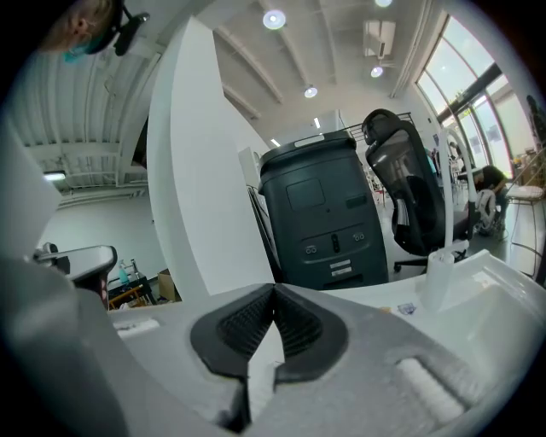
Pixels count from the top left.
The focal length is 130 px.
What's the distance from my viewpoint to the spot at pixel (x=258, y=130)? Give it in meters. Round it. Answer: About 5.35 metres.
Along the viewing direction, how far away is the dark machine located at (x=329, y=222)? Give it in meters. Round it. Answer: 0.54 metres, roughly.
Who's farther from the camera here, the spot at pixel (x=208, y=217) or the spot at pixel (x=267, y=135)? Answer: The spot at pixel (x=267, y=135) is farther.
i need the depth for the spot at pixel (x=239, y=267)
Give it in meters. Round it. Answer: It's 0.31 metres away.
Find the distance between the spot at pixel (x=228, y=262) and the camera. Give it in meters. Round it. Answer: Around 0.28 metres.
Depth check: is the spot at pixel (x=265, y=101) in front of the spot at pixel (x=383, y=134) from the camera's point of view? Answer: No
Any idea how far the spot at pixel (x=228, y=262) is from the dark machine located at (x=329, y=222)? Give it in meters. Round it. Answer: The distance is about 0.44 metres.
